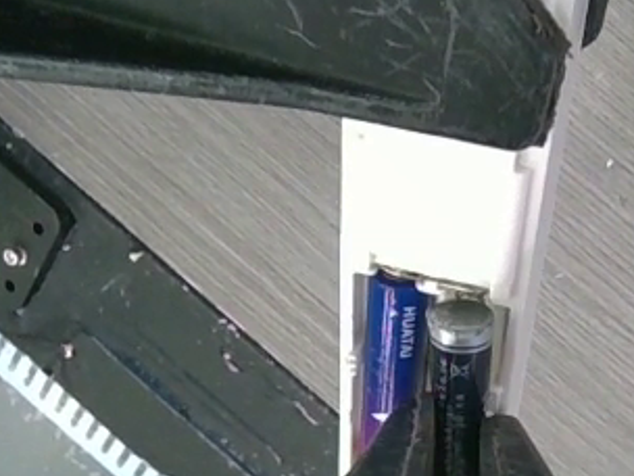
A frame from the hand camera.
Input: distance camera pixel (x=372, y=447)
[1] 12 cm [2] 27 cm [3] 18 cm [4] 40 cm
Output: [1]
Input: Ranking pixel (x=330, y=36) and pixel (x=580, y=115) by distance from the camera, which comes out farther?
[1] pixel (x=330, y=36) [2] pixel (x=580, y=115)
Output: [2]
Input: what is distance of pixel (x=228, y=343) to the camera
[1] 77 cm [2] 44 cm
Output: [2]
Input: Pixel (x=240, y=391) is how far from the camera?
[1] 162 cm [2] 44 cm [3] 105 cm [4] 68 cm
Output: [2]
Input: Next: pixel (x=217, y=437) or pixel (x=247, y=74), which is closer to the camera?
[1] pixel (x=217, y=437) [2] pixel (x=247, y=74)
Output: [2]
